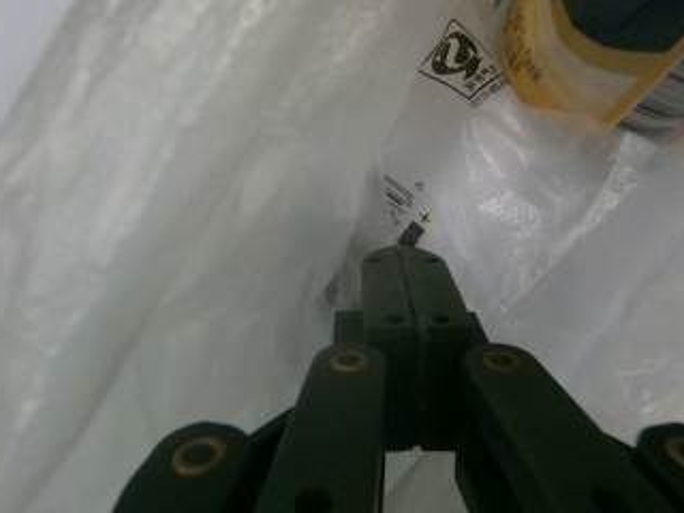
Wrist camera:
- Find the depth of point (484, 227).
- About 12.4 cm.
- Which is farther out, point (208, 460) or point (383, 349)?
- Point (383, 349).
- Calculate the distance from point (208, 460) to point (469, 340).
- About 4.4 cm.
